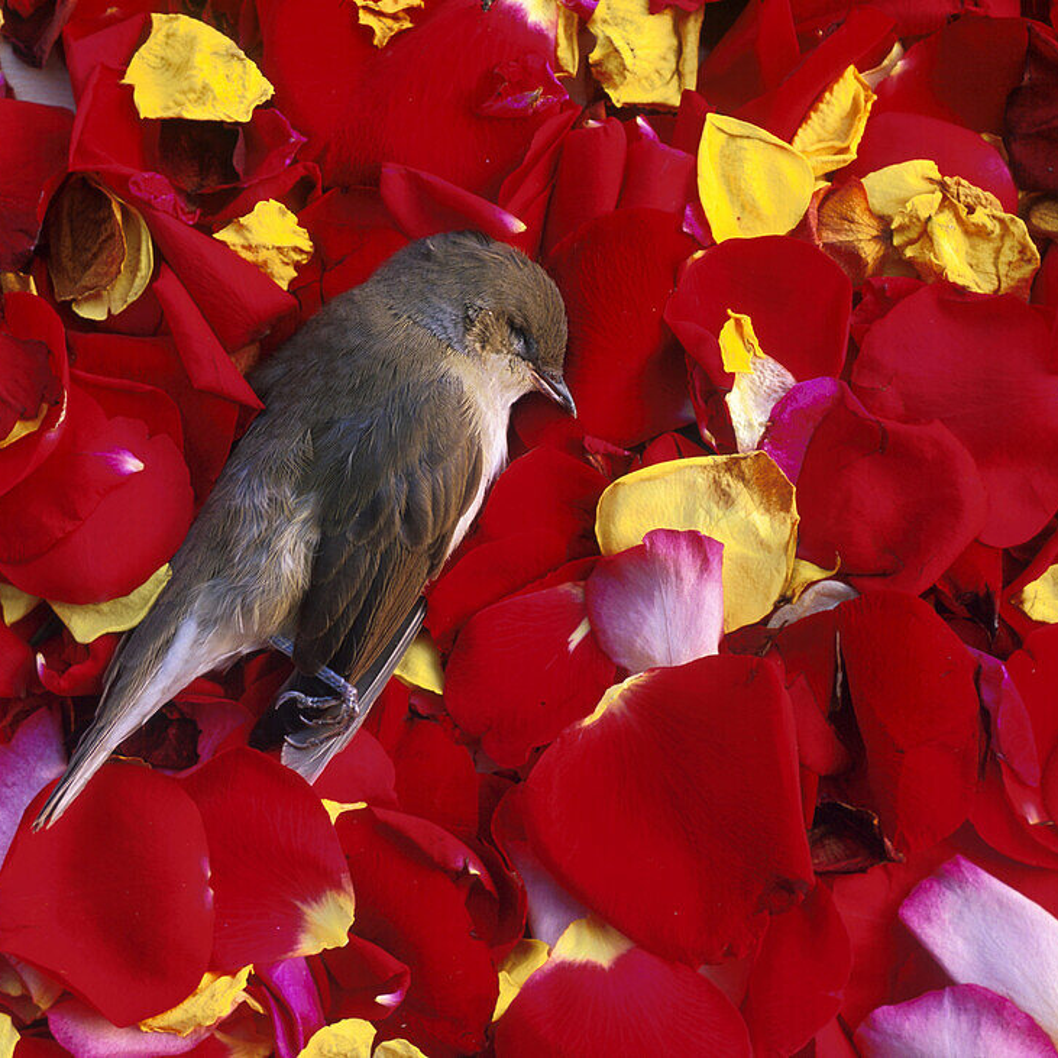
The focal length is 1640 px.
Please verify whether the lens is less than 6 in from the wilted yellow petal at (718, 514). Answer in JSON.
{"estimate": false}
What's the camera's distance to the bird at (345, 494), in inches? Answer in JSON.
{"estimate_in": 11.3}
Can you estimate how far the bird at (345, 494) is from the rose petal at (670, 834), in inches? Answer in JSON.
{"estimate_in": 3.2}
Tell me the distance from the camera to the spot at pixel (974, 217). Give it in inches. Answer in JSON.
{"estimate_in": 12.1}
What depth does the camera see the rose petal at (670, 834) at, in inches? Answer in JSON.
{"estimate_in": 11.1}
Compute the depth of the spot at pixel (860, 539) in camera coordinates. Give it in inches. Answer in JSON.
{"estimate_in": 11.6}
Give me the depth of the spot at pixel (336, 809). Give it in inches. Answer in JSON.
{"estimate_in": 11.1}
